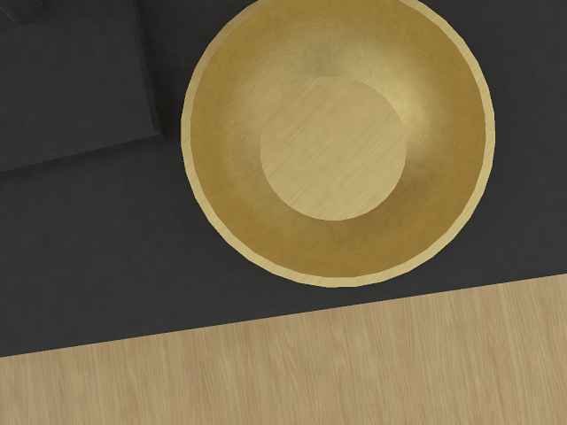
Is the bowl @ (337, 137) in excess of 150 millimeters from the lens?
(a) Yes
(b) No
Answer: a
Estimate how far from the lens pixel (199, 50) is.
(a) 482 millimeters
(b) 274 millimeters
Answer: b
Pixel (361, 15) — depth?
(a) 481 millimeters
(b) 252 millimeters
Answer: b
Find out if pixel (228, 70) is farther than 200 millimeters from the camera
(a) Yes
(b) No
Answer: a
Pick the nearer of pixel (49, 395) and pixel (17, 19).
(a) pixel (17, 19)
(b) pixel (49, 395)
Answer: a
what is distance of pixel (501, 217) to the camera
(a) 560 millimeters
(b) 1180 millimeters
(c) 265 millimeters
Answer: c
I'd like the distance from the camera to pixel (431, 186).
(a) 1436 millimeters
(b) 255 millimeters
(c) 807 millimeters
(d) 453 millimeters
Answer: b
